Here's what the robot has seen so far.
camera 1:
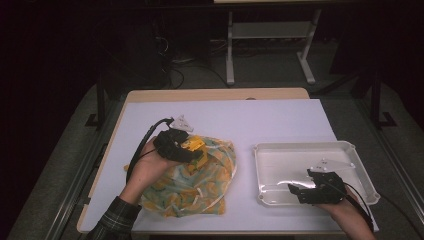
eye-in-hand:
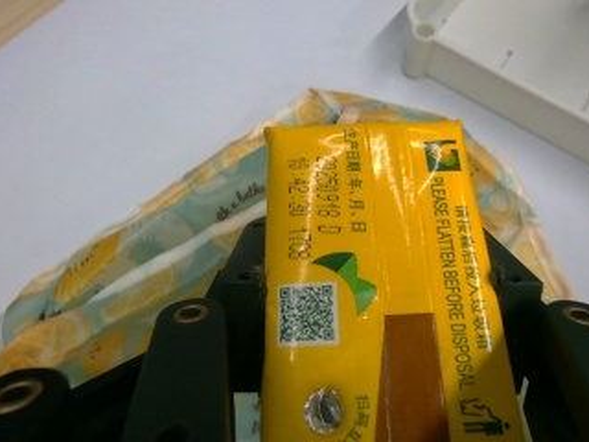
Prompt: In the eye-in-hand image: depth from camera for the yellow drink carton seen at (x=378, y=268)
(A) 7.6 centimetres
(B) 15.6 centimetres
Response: A

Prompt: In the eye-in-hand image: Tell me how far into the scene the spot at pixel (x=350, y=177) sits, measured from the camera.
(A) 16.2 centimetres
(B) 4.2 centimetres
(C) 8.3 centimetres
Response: C

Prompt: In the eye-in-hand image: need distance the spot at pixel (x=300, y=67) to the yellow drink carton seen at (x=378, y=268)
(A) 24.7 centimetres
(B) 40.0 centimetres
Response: A

